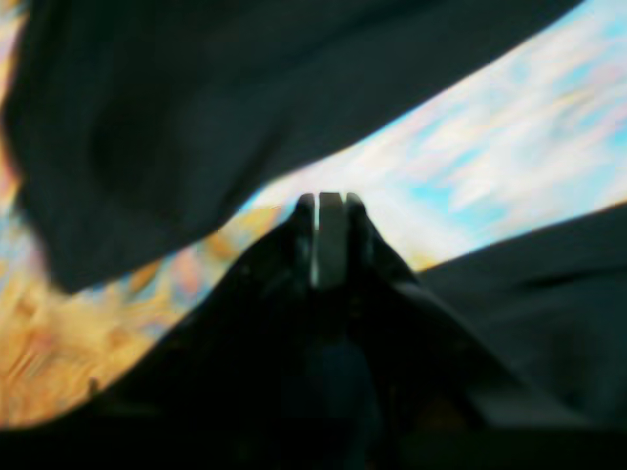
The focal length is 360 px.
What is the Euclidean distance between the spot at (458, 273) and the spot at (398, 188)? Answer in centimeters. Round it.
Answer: My estimate is 4 centimeters.
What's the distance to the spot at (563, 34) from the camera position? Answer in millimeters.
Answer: Roughly 109 millimeters.
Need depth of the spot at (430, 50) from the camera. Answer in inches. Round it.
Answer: Somewhere near 4 inches.
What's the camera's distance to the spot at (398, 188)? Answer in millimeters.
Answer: Roughly 122 millimeters.
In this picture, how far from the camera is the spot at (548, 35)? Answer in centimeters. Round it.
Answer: It's 11 centimeters away.
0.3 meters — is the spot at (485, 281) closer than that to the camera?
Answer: yes
